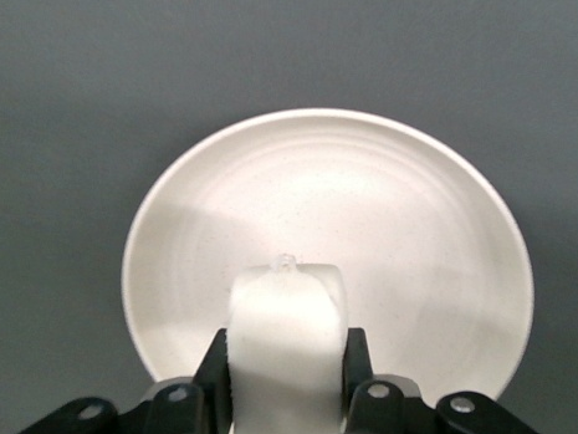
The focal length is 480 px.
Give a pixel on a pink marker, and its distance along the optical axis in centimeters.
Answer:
not in the image
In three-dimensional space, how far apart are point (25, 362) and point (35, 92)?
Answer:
16.8 centimeters
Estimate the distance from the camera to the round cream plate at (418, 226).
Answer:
24.0 centimeters
